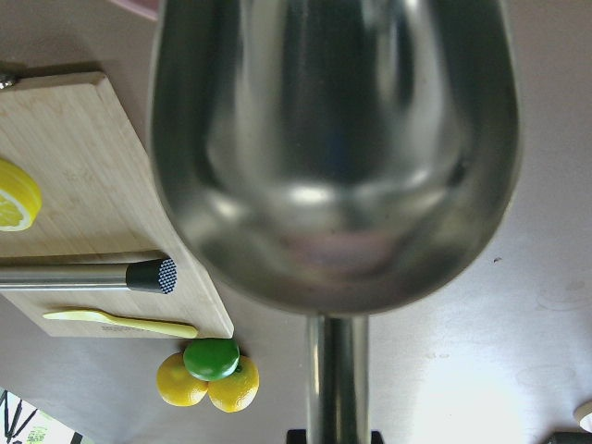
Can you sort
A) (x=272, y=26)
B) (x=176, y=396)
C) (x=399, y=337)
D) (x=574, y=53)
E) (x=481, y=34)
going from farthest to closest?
(x=176, y=396)
(x=399, y=337)
(x=574, y=53)
(x=481, y=34)
(x=272, y=26)

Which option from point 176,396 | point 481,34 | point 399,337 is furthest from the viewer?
point 176,396

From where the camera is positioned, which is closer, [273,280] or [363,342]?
[273,280]

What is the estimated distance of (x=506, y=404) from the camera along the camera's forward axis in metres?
0.616

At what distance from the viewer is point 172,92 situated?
0.100 metres

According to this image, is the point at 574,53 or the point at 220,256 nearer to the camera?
the point at 220,256

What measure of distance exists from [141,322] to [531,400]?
53.8 cm

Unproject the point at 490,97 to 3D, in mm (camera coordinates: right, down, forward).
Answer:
(62, -40, 138)

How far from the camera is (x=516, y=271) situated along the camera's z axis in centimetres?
38.6

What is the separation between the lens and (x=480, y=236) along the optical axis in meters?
0.148

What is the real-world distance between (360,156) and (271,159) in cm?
1.9

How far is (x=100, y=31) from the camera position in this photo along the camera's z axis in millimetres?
252

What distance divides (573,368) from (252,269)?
570 millimetres

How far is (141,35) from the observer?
0.824 ft

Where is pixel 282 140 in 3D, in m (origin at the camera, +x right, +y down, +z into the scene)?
(-0.003, -0.017, 0.091)

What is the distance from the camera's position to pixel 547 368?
1.716ft

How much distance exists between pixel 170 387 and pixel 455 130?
0.520 m

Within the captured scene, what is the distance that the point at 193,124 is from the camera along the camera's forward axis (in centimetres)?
9.7

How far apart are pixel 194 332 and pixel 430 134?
43.3 cm

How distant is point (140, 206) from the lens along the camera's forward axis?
34.0cm

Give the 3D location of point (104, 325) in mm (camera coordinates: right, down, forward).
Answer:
(-224, 121, 497)

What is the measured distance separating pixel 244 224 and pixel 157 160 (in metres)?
0.030

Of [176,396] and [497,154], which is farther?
[176,396]
